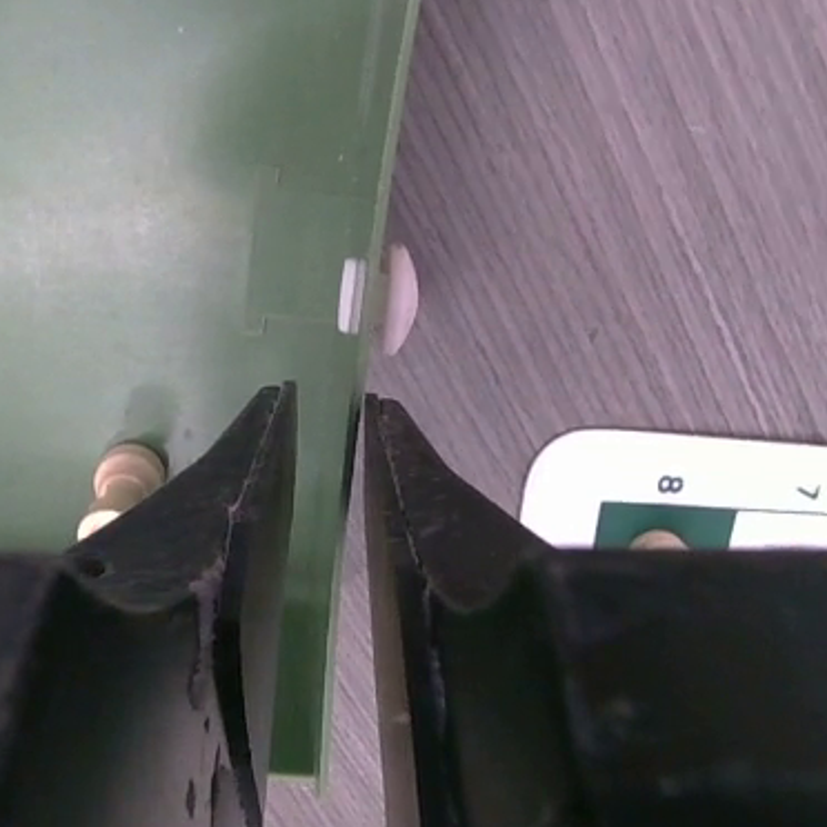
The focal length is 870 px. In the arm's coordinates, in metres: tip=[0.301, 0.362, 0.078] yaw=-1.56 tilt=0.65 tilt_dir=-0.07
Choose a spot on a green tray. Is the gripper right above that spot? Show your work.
Green tray: at (18, 67)
Going straight down, the gripper lands at: (314, 326)
Offset right in the image ≈ -0.063 m
Offset up in the image ≈ 0.058 m
Image right, in the arm's axes = (cos(yaw), sin(yaw)) = (cos(-1.56), sin(-1.56)) = (0.011, -1.000)
Image up, in the arm's axes = (-sin(yaw), cos(yaw)) = (1.000, 0.011)
Move = offset right · image right + offset up · image up = -0.063 · (0.011, -1.000) + 0.058 · (1.000, 0.011) = (0.057, 0.064) m
Target = tip + move = (0.301, 0.362) + (0.057, 0.064) = (0.358, 0.426) m
Distance to move = √(0.057² + 0.064²) = 0.086 m
Lined up (within 0.02 m)? 0.086 ≥ 0.02, so no
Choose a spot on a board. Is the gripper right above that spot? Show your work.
Board: at (601, 485)
Going straight down, the gripper lands at: (314, 326)
Offset right in the image ≈ 0.073 m
Offset up in the image ≈ -0.043 m
Image right, in the arm's axes = (cos(yaw), sin(yaw)) = (cos(-1.56), sin(-1.56)) = (0.011, -1.000)
Image up, in the arm's axes = (-sin(yaw), cos(yaw)) = (1.000, 0.011)
Move = offset right · image right + offset up · image up = 0.073 · (0.011, -1.000) + (-0.043) · (1.000, 0.011) = (-0.042, -0.073) m
Target = tip + move = (0.301, 0.362) + (-0.042, -0.073) = (0.259, 0.289) m
Distance to move = √((-0.042)² + (-0.073)²) = 0.084 m
Lined up (within 0.02 m)? 0.084 ≥ 0.02, so no
